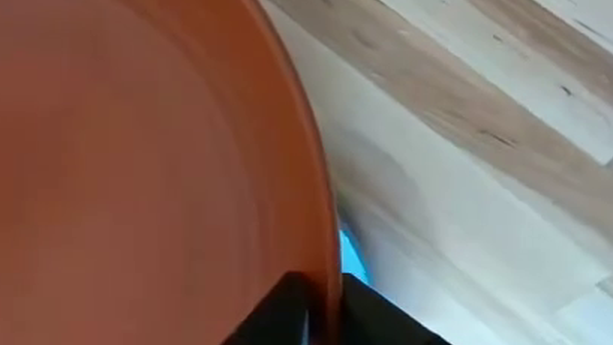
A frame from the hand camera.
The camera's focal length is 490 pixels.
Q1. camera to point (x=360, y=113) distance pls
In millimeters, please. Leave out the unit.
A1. 333

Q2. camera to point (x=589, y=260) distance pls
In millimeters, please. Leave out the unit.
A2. 284

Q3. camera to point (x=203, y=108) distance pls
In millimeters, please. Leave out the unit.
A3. 109

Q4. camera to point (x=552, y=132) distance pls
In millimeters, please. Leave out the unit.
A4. 273

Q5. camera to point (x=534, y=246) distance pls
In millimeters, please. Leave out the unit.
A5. 300

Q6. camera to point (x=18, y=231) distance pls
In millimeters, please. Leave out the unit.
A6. 129

